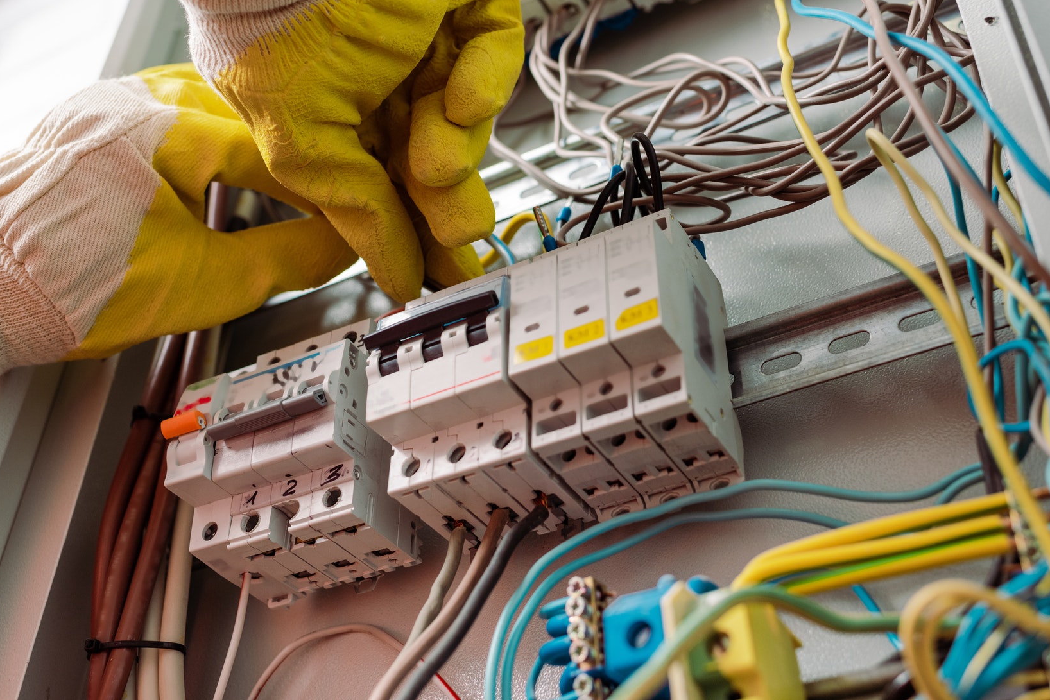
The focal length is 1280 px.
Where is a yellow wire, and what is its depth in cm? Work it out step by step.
Location: (889, 526)
Edge pixels: (743, 570), (1005, 498)
Size in pixels = √((1005 - 743)² + (570 - 498)²) = 272 px
Actual size ≈ 7.7 cm
Distance = focal length · actual size / size in pixels = 1280 · 7.7 / 272 = 36.2 cm
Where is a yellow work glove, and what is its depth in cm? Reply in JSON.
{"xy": [367, 78], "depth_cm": 51.1}
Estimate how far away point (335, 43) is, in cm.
49.1
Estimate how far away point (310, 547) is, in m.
0.530
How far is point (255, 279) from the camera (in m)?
0.587
